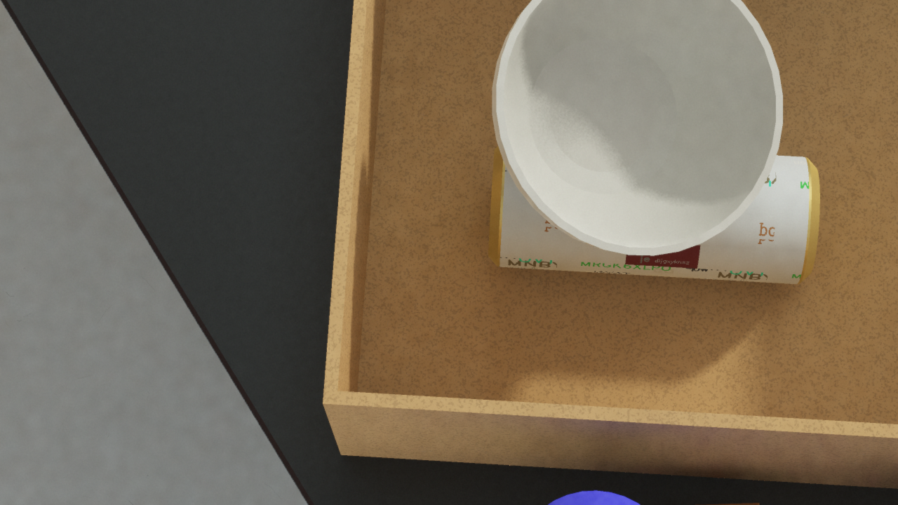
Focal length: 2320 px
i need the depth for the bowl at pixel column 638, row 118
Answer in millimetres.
945 millimetres
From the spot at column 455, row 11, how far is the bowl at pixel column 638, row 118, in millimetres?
117 millimetres
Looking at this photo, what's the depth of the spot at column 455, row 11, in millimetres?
1019 millimetres
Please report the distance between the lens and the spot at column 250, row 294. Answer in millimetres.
992 millimetres
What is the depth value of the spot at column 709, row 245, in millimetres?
945 millimetres
